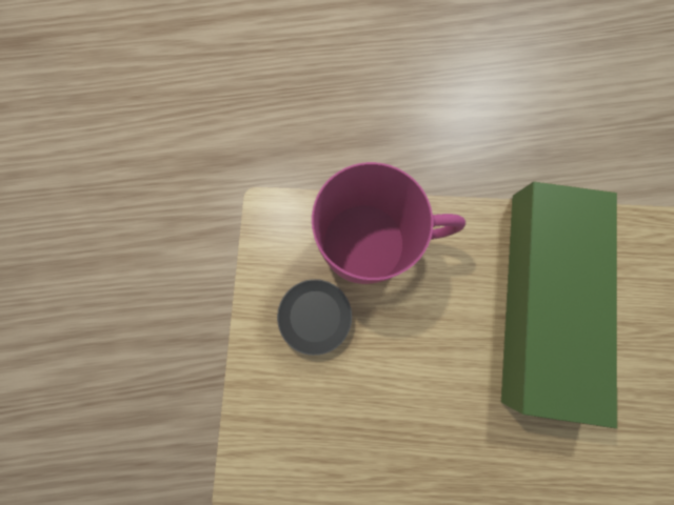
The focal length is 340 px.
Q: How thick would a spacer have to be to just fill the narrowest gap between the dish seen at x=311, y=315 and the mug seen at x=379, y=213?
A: ~0.01 meters
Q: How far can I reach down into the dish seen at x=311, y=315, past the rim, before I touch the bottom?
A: ~0.01 meters
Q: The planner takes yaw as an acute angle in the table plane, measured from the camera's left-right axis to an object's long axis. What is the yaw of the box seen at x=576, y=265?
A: ~82 deg
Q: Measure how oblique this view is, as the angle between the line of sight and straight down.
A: ~10 deg
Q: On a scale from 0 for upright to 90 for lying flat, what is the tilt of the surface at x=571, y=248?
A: ~90 deg
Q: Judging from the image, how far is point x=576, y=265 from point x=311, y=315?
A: ~0.24 meters
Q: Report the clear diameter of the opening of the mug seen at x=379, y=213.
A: ~0.09 meters
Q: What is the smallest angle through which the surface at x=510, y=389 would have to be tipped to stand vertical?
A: ~0 deg
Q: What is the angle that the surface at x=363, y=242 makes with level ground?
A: ~0 deg
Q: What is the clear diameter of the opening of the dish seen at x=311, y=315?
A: ~0.07 meters
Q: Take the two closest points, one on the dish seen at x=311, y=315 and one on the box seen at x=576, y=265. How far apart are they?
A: ~0.15 meters
